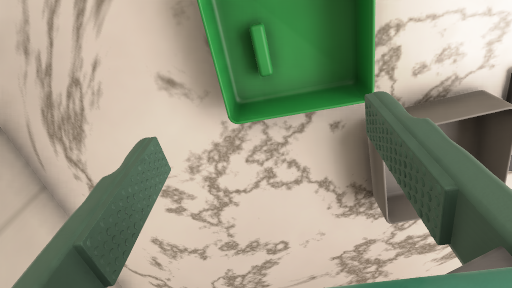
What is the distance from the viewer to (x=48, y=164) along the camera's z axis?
1.223 feet

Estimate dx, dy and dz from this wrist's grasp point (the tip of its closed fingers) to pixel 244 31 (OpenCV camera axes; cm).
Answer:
(-1.3, -10.7, 13.8)

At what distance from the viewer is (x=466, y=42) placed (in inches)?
11.40

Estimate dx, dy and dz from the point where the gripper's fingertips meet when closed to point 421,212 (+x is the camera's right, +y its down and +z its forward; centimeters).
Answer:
(5.1, 2.6, -5.5)

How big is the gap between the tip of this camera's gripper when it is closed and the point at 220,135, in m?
0.206

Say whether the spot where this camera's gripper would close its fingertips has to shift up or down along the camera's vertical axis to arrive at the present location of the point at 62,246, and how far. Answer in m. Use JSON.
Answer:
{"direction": "down", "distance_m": 0.036}

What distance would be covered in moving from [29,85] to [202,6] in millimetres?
230

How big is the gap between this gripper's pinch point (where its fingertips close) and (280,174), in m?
0.235

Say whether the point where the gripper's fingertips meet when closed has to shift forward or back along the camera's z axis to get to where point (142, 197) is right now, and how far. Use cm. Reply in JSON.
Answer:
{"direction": "back", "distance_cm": 2.1}

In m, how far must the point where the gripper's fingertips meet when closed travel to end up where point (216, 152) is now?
0.220

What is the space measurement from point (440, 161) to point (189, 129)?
0.295 metres

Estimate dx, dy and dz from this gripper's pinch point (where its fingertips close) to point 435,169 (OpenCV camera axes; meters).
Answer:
(0.048, 0.012, -0.066)

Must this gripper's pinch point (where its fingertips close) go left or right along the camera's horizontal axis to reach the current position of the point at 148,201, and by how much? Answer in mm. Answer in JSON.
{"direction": "left", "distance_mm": 51}

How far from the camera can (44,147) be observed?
1.180 feet

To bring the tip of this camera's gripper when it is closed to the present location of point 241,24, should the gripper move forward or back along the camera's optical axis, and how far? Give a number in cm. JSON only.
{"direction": "forward", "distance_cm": 13.5}

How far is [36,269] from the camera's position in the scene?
8.1cm

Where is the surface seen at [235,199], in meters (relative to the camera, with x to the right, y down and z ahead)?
(-0.028, 0.077, 0.398)

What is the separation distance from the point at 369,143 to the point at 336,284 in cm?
28.4

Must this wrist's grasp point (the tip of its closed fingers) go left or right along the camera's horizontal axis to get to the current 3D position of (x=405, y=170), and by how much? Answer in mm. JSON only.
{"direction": "right", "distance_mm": 50}

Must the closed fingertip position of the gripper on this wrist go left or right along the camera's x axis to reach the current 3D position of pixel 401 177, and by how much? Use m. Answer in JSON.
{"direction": "right", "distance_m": 0.051}
